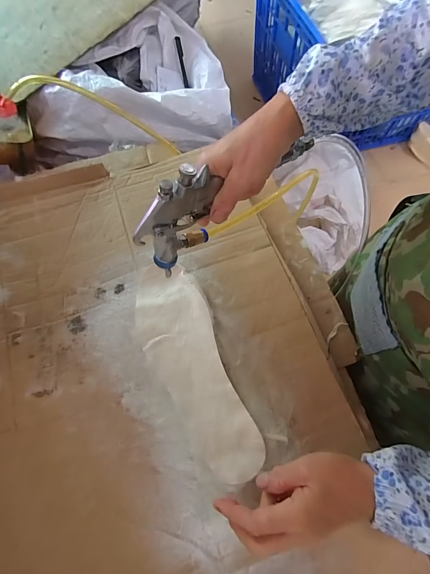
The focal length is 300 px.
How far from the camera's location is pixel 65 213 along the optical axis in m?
0.480

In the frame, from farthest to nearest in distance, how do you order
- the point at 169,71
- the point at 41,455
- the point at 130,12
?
the point at 169,71, the point at 130,12, the point at 41,455

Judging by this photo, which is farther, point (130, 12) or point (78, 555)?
point (130, 12)

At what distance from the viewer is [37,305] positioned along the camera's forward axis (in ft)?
1.396

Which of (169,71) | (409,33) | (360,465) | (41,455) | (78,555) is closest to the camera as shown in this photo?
(409,33)

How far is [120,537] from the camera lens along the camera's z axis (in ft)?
1.064

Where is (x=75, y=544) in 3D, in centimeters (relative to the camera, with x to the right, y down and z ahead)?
(-14.6, 27.0, 31.9)

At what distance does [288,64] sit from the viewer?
1.296 meters

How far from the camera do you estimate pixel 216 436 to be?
336 millimetres

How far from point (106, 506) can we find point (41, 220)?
39.7 cm

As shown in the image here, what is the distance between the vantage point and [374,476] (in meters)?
0.271

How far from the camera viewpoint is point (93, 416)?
36.9 cm

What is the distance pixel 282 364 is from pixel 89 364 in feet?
0.813

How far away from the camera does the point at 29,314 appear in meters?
0.419

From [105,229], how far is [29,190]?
0.139 metres

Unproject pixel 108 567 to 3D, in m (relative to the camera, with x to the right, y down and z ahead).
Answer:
(-0.110, 0.288, 0.313)

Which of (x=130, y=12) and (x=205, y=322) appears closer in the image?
(x=205, y=322)

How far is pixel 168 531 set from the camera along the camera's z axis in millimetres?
327

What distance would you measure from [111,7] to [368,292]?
0.747 metres

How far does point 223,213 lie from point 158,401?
23.3cm

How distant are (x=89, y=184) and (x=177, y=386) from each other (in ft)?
1.168

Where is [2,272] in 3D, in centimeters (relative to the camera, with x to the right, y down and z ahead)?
(-30.5, -2.1, 43.7)
